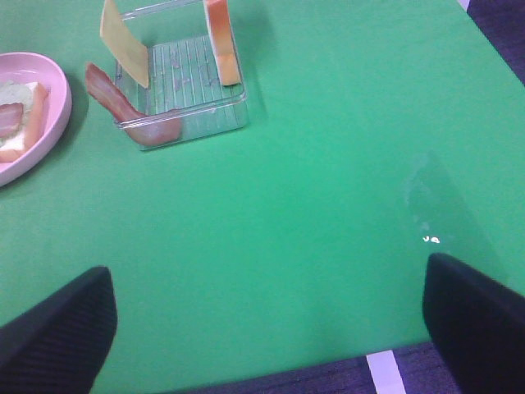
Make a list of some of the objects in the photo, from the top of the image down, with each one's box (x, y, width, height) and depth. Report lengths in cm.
- bread slice: [203, 0, 37, 86]; 38.8 cm
- pink plate: [0, 53, 71, 133]; 52.1 cm
- bread slice: [0, 82, 48, 81]; 44.8 cm

